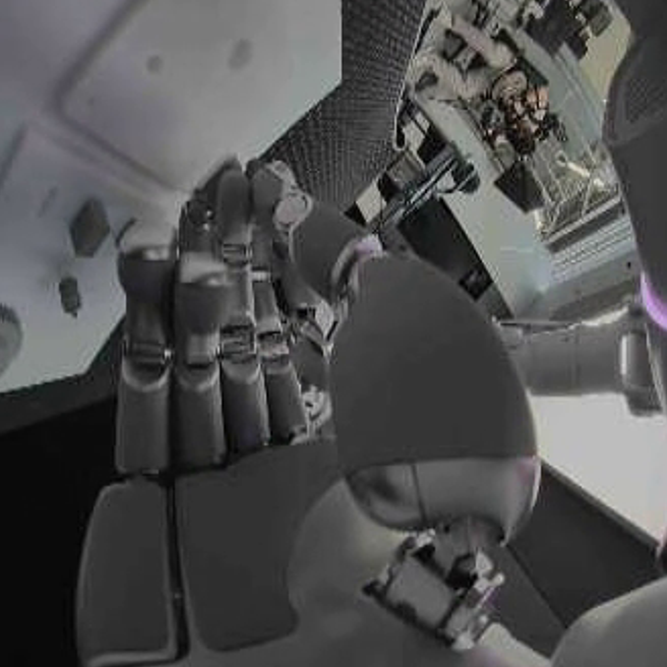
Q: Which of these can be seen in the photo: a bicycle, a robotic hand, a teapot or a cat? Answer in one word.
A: Hand
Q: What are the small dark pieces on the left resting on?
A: A pale, light-grey surface
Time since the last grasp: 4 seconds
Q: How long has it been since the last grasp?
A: It has been 4 seconds since the last grasp.
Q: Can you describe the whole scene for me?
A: A grey robotic hand with jointed fingers and a large thumb fills the middle of the view. Behind it on the left is a pale surface with a few small dark pieces on it. At the upper right there is a cluttered area with machinery and other equipment.
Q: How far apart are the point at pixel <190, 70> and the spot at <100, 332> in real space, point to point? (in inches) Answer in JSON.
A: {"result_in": 9.2}
